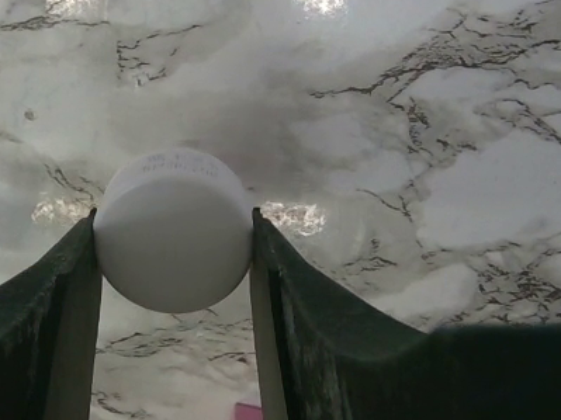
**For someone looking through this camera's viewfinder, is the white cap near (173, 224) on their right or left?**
Left.

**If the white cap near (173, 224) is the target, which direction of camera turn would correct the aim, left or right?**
Left.

